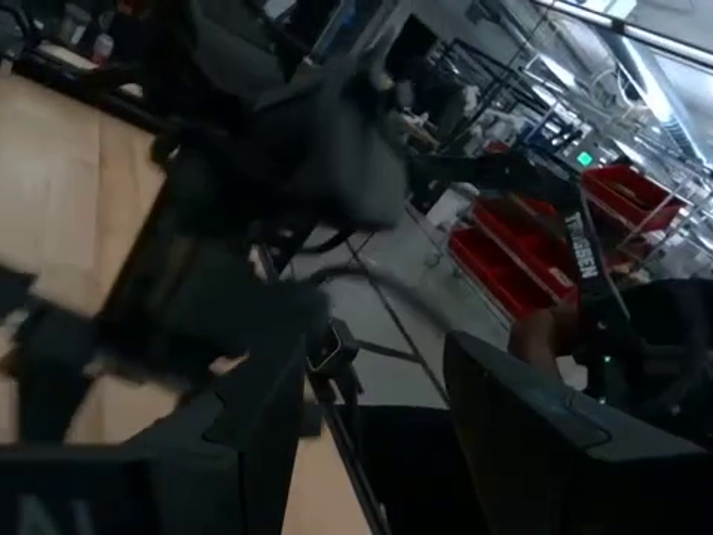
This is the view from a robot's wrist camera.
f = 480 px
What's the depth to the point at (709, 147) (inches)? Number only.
162.7

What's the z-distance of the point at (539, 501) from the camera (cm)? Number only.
6.8

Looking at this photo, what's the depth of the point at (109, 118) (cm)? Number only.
64.1

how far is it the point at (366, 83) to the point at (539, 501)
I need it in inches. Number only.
6.2

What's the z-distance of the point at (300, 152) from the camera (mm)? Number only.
187

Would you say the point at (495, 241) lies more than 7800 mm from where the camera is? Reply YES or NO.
NO

